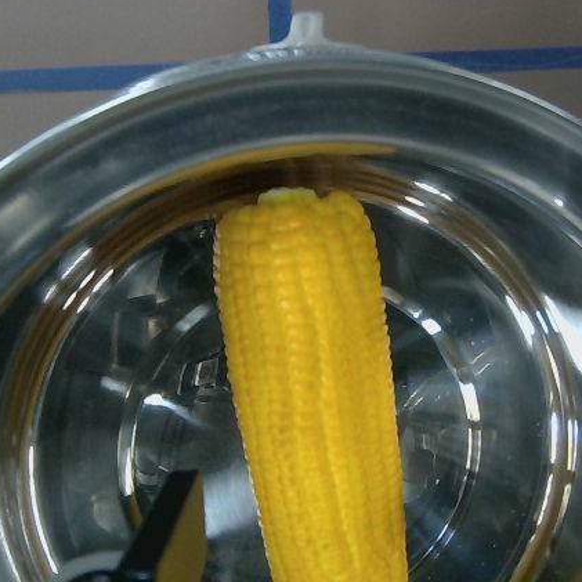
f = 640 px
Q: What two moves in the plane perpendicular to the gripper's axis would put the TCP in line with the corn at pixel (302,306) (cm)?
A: Left: 2.4 centimeters, then up: 4.0 centimeters
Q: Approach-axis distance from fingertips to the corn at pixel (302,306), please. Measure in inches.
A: 1.0 inches
